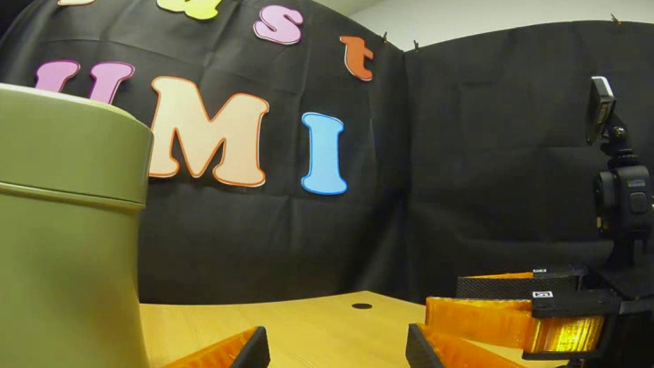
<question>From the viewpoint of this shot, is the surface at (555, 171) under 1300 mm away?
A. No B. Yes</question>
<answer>B. Yes</answer>
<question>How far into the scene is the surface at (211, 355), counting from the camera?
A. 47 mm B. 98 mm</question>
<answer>B. 98 mm</answer>
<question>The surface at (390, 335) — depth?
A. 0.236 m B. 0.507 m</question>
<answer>B. 0.507 m</answer>
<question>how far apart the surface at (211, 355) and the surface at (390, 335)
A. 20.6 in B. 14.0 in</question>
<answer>A. 20.6 in</answer>
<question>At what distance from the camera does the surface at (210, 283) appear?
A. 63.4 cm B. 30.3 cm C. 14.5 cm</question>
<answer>A. 63.4 cm</answer>
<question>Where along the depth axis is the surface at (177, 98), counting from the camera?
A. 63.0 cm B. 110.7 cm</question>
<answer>A. 63.0 cm</answer>
